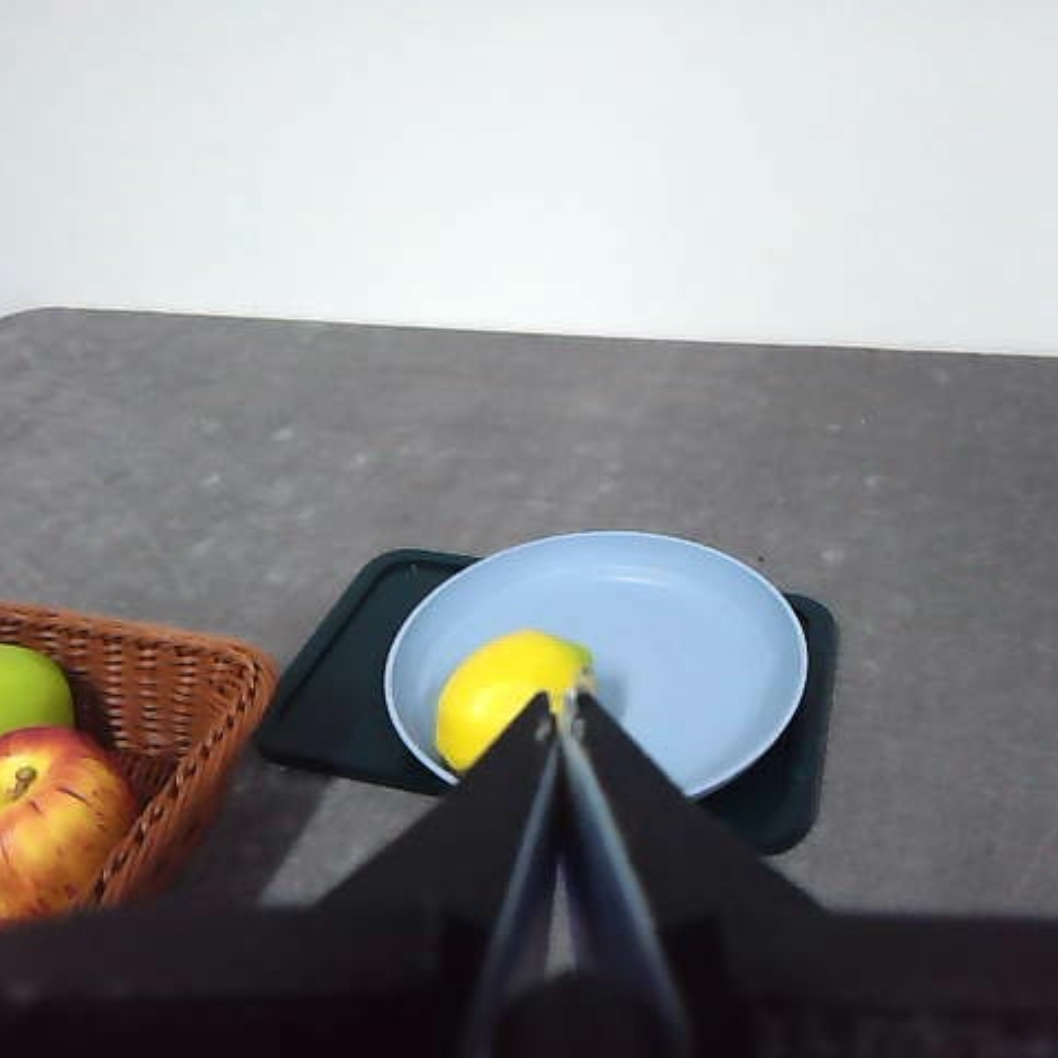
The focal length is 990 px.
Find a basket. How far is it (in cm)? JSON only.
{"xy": [175, 699], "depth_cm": 45.6}
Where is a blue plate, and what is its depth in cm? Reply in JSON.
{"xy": [693, 638], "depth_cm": 50.2}
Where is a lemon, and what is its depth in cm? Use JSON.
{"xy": [492, 684], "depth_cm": 41.6}
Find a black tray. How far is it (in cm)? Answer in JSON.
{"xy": [327, 721], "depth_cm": 48.1}
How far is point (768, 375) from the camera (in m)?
0.752
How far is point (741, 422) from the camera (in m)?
0.698
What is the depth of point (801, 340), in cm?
79.0
